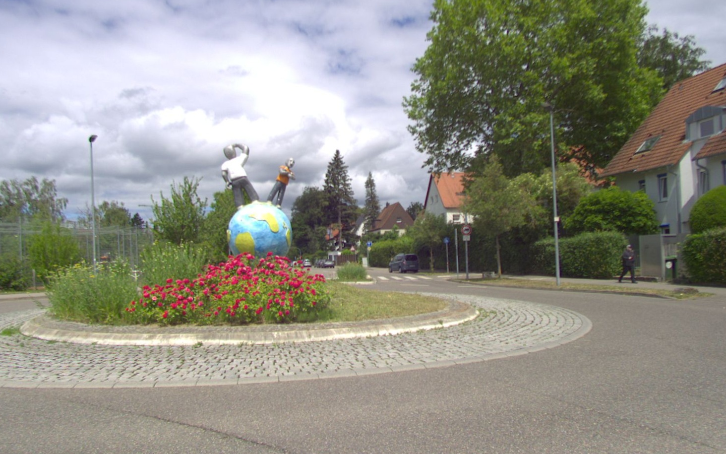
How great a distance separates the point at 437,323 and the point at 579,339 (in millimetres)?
2663

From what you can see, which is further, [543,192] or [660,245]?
[543,192]

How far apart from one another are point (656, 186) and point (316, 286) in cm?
2543

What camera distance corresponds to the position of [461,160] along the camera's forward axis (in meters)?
38.0

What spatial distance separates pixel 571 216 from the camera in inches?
1135

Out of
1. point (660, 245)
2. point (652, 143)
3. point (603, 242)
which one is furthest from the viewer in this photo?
point (652, 143)

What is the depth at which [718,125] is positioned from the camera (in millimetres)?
25936

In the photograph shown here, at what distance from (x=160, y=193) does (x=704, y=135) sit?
31670 mm

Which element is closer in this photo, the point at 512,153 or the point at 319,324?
the point at 319,324

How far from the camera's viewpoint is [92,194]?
26.9m

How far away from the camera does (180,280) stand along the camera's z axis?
1135 cm

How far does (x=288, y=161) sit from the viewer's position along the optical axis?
47.4 feet

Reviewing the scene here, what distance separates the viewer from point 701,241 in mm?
20418

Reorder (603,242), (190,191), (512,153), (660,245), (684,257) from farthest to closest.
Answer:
(512,153), (190,191), (603,242), (660,245), (684,257)

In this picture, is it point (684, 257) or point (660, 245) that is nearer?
point (684, 257)

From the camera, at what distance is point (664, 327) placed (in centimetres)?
968

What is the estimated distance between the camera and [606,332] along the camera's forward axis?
29.9 feet

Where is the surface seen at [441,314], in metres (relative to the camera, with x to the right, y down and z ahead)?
(1.70, 1.87, 10.90)

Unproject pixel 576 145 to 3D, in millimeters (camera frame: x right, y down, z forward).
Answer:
(16074, -5960, 38647)

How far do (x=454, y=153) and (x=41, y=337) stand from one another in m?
41.3

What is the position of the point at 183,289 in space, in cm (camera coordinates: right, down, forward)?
(-362, 122, 973)

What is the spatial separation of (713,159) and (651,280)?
23.1ft

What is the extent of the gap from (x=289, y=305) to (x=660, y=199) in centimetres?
2619
